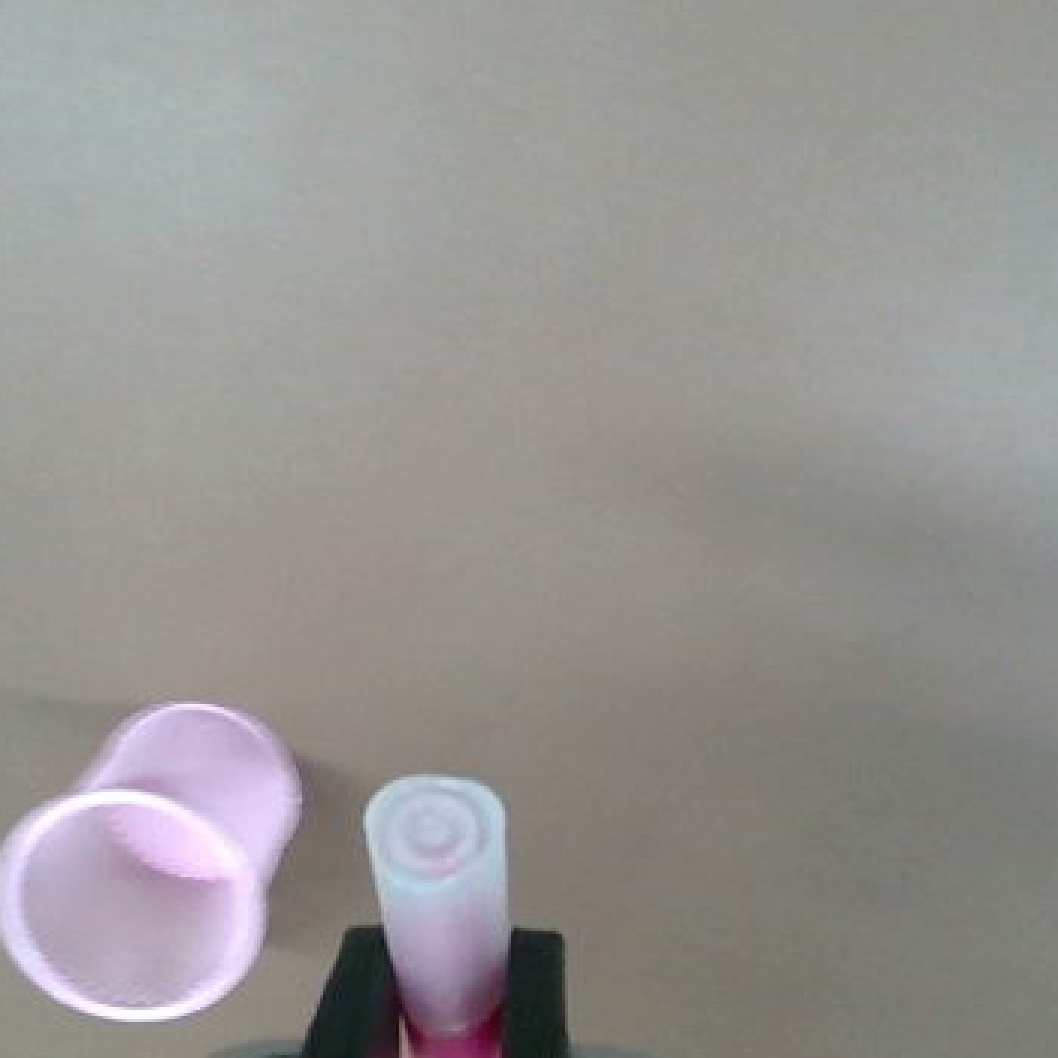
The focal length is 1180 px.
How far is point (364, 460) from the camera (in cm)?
46.5
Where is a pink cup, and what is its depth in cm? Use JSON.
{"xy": [128, 887], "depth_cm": 48.3}
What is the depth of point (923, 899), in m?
0.518
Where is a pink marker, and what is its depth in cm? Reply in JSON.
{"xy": [436, 832], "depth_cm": 13.4}
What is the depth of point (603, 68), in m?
0.429
